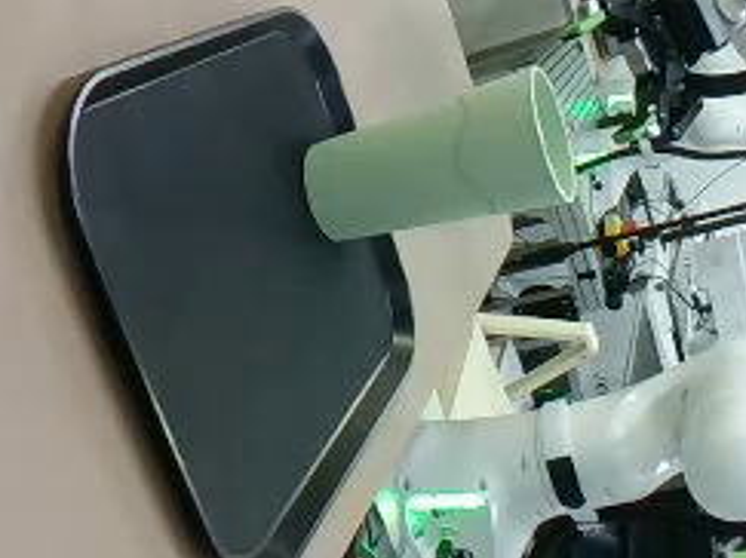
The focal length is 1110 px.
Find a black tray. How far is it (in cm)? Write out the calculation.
Position in the image: (259, 332)
Endpoints: (171, 48), (323, 511)
Apparent size = √((323 - 171)² + (511 - 48)²) = 487 px
Actual size ≈ 26.4 cm
Distance = focal length × actual size / apparent size = 1110 × 26.4 / 487 = 60.2 cm
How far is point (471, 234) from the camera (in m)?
1.034
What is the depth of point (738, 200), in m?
2.612
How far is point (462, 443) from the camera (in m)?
1.086
